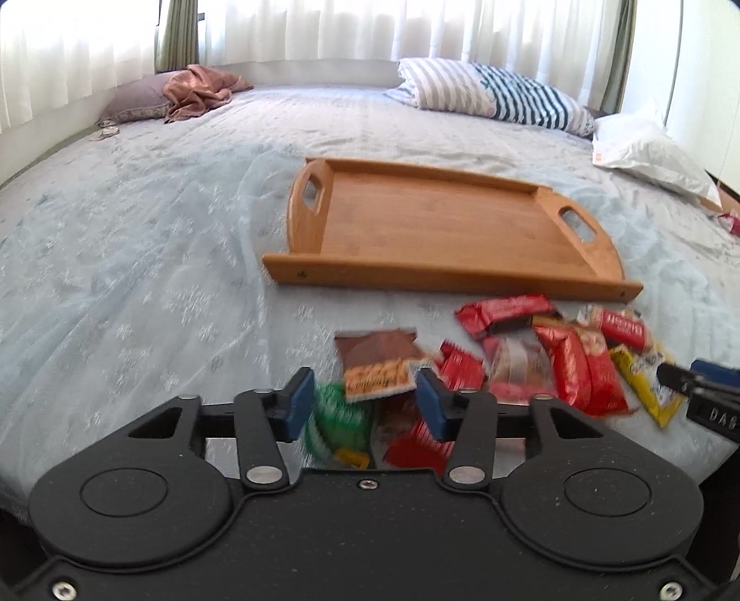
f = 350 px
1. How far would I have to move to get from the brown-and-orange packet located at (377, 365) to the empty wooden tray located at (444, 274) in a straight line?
114 mm.
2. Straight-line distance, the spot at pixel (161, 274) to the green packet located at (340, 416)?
211 mm.
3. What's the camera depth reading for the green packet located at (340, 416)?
164 mm.
